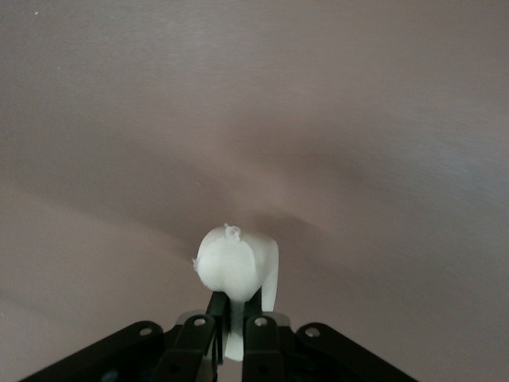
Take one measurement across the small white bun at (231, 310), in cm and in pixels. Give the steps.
Real size ≈ 6.5 cm
Opposite edges: (227, 357), (239, 227)
Apparent size = √((239 - 227)² + (357 - 227)²) = 131 px
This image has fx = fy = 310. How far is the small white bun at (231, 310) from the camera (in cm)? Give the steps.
Distance = focal length × real size / apparent size = 310 × 6.5 / 131 = 15.4 cm
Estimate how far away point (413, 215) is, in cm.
18.7
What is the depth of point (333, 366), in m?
0.10
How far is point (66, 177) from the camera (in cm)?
20.0
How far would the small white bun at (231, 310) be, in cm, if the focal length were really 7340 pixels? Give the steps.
Distance = focal length × real size / apparent size = 7340 × 6.5 / 131 = 364.2 cm
